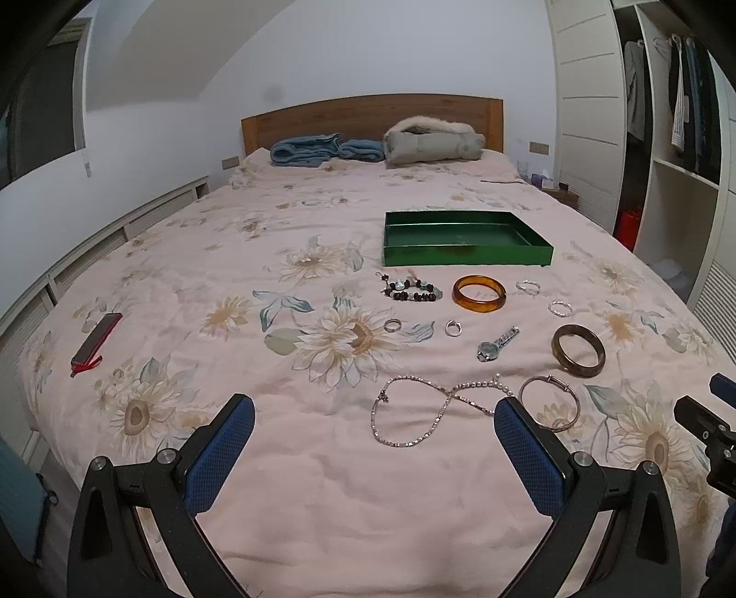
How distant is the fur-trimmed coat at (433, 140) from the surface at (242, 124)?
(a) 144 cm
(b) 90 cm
a
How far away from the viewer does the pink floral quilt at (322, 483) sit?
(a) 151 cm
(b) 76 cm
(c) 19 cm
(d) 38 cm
c
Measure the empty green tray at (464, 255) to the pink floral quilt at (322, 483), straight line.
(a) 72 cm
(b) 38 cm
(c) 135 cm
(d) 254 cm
b
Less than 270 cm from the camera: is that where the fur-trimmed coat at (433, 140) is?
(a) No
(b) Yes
b
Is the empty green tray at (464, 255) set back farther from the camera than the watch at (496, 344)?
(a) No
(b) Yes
b
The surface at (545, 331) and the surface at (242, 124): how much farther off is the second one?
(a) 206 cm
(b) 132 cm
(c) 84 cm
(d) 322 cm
b
